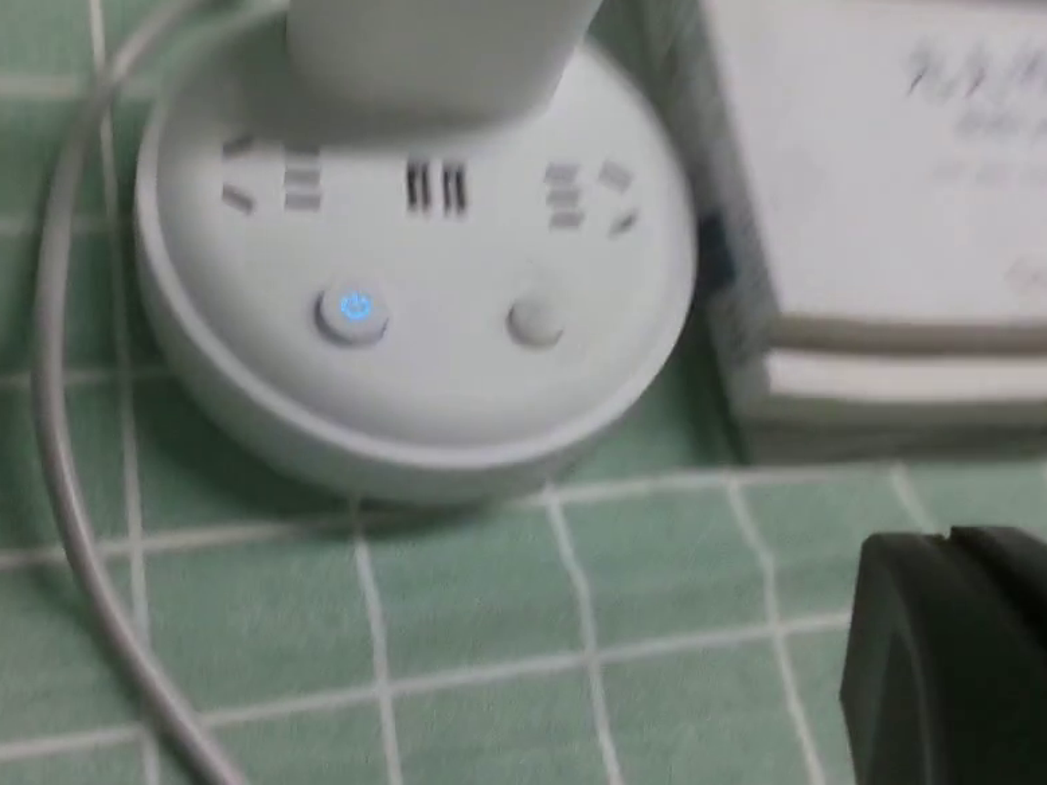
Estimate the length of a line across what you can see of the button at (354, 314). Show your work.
Actual size ≈ 1.6 cm
Edge pixels: (316, 314), (389, 314)
Apparent size = 389 - 316 = 73 px
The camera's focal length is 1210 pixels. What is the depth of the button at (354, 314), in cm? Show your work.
Depth = focal length · actual size / apparent size = 1210 · 1.6 / 73 = 26.5 cm
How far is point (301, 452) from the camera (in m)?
0.261
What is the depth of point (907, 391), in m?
0.298
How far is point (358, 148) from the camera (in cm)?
28.5
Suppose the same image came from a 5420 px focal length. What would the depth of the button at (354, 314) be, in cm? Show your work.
Depth = focal length · actual size / apparent size = 5420 · 1.6 / 73 = 118.8 cm
